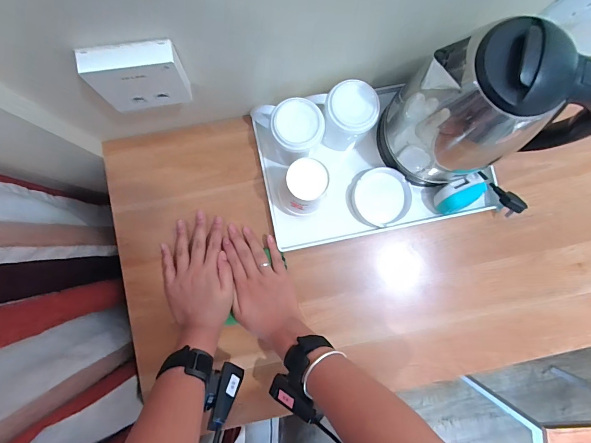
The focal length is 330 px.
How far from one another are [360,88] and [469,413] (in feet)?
4.265

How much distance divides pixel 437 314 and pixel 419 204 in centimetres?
17.0

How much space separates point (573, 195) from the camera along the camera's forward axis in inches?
20.95

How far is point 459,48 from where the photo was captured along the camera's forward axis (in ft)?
1.090

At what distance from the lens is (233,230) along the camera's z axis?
1.626 feet

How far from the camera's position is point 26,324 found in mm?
335

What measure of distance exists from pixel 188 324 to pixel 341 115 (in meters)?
0.345

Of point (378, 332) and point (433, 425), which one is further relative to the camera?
point (433, 425)

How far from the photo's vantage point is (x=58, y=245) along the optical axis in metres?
0.427

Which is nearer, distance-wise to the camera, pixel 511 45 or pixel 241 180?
pixel 511 45

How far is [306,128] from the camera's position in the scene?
1.409 feet

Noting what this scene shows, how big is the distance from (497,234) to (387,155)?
8.43 inches

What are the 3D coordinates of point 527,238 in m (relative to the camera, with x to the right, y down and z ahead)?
(0.362, 0.026, 0.523)

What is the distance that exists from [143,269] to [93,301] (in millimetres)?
74

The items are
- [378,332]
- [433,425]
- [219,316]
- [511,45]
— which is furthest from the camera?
[433,425]

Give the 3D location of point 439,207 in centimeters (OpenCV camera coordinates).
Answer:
(21.2, -2.1, 49.3)

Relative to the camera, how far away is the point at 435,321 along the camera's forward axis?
0.512 meters

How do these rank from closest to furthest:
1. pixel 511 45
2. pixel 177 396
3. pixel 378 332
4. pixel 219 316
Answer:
pixel 511 45
pixel 177 396
pixel 219 316
pixel 378 332

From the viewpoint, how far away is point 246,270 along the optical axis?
0.469 meters

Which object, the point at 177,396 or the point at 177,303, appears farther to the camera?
the point at 177,303

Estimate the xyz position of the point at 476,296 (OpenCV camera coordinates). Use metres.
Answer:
(0.279, 0.116, 0.516)

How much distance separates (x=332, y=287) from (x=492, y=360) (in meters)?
0.265

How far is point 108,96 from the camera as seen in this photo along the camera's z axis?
1.137ft
